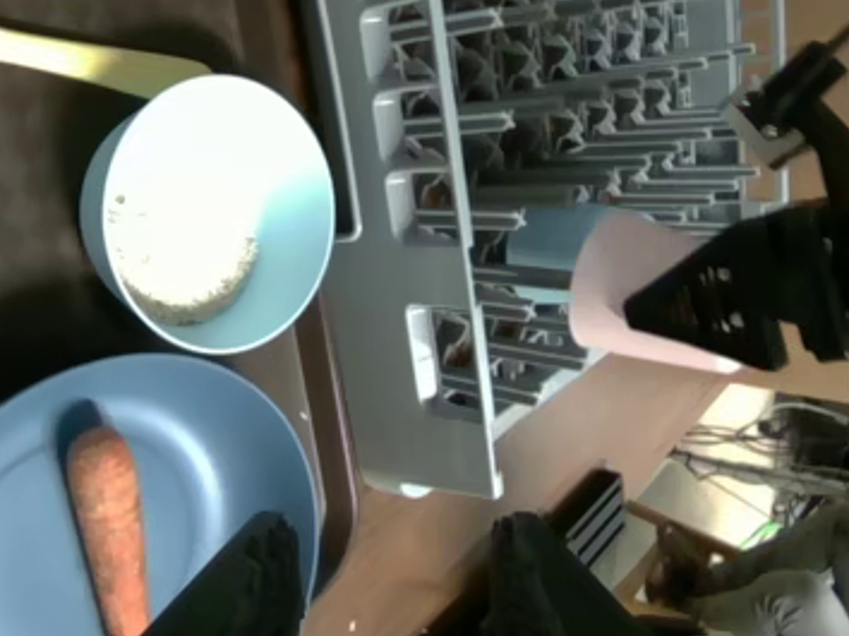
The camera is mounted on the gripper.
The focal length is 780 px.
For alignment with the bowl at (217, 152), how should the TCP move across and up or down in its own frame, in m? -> 0.081 m left, 0.036 m down
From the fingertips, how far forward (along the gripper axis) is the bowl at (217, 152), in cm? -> 28.5 cm
